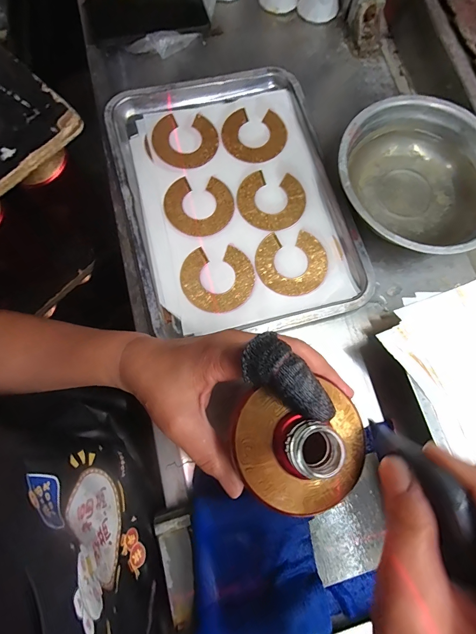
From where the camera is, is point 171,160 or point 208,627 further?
point 171,160

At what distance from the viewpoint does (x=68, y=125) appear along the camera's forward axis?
336 millimetres

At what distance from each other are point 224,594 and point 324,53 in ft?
2.216

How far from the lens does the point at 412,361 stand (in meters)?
0.320

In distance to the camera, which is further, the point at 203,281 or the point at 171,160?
the point at 171,160

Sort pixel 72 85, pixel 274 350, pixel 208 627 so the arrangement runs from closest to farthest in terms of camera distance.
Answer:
pixel 274 350 < pixel 208 627 < pixel 72 85

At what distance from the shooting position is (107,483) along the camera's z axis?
296mm

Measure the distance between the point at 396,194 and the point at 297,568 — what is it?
0.429 m

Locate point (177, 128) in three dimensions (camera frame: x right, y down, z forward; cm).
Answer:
(-7.9, -24.7, 43.0)

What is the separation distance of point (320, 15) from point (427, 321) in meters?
0.480

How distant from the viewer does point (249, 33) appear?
19.32 inches

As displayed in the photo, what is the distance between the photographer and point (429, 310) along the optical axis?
329 mm

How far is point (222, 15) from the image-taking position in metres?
0.486

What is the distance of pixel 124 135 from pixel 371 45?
1.264 ft

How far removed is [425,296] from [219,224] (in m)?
0.241

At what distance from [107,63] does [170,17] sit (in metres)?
0.140

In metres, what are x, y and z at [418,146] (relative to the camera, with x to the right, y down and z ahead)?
(0.230, -0.218, 0.419)

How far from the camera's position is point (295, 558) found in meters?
0.295

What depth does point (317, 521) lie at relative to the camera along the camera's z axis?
32.3 centimetres

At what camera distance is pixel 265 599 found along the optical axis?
28.1cm

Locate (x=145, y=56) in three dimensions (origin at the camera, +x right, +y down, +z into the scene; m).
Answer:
(-0.128, -0.361, 0.455)

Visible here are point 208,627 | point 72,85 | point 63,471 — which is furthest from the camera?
point 72,85
